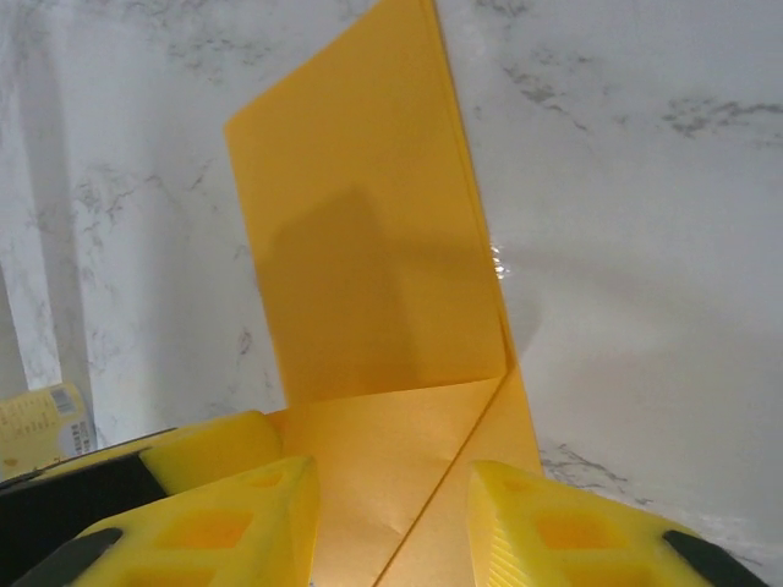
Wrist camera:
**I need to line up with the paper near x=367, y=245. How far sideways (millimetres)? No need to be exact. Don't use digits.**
left by eight millimetres

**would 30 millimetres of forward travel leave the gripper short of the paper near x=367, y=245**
yes

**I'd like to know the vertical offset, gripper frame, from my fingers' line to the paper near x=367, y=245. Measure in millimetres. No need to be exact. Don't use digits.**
up by twenty-six millimetres

